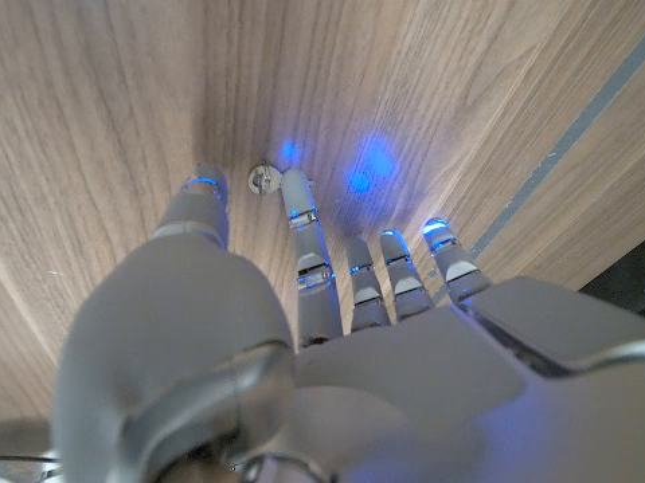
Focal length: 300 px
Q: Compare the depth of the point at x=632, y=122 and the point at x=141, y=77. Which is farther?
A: The point at x=632, y=122
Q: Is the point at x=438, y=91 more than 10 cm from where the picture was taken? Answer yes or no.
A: Yes
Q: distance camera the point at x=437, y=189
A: Roughly 22.3 cm
